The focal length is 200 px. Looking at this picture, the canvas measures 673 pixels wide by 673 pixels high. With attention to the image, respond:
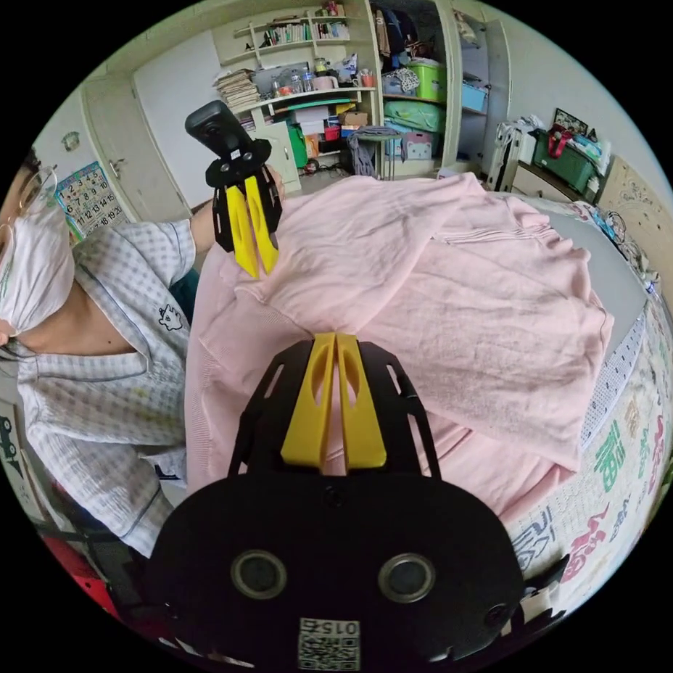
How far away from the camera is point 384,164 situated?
1558 mm

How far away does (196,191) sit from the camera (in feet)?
5.861

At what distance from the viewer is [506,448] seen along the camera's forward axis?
5.47 inches

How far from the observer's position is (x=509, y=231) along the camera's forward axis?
314 mm

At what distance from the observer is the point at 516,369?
176 millimetres

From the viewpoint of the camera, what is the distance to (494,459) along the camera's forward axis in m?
0.138

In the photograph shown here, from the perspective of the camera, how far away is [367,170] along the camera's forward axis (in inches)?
56.69

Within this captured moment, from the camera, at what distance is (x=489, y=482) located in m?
0.128

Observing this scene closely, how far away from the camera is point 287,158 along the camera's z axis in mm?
1422
